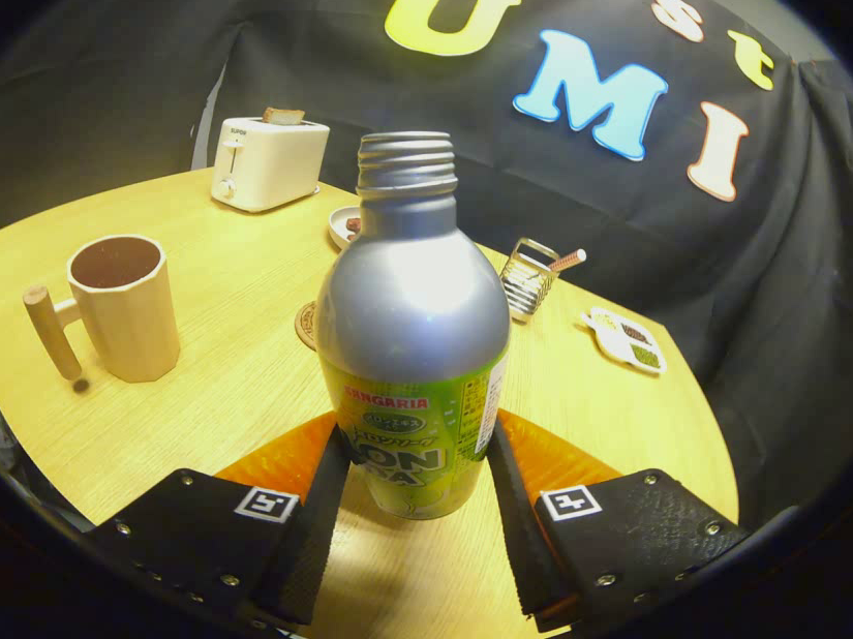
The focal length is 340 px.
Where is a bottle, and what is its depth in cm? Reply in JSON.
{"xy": [413, 330], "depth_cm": 8.0}
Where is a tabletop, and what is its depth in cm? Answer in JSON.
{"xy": [235, 412], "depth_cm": 20.6}
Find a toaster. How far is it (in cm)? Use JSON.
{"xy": [267, 162], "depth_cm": 46.0}
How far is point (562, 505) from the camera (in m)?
0.06
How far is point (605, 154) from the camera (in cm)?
59.6
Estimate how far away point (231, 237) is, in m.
0.42
